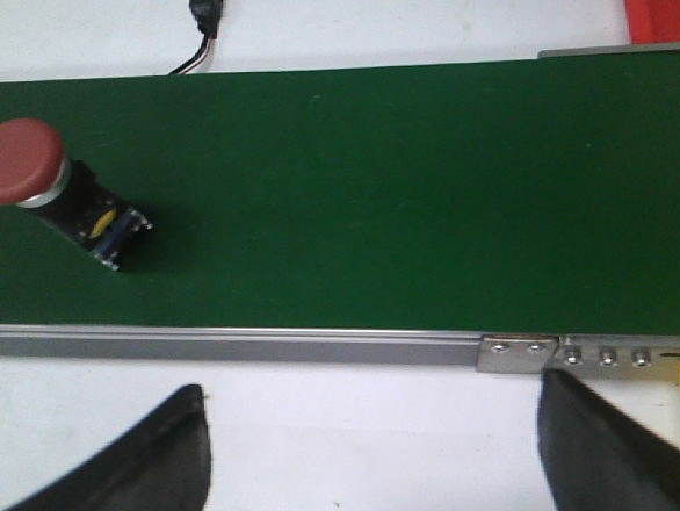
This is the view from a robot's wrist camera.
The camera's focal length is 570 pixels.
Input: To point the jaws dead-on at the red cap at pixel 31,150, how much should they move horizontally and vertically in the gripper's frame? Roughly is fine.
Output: 6 inches left, 1 inch up.
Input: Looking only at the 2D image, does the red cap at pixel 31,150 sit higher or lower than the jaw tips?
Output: The red cap at pixel 31,150 is higher in the 2D image.
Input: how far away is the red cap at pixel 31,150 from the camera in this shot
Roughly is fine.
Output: 9 inches.
